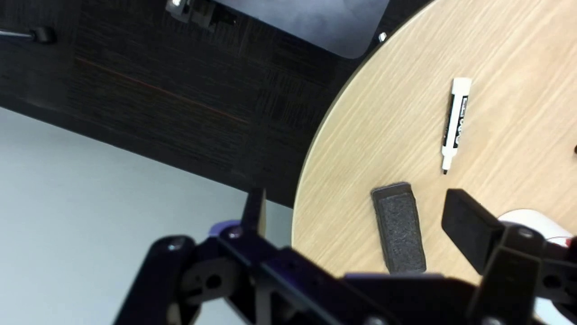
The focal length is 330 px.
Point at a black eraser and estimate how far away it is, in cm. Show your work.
Pixel: (399, 225)
Edges: (379, 233), (419, 225)
Size in the image = sqrt((419 - 379)^2 + (233 - 225)^2) = 41 px
Physical size ≈ 5.1 cm
Distance from the camera = focal length * physical size / size in the image = 330 * 5.1 / 41 = 41.0 cm
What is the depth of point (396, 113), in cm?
40.4
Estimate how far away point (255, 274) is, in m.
0.095
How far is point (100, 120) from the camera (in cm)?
116.9
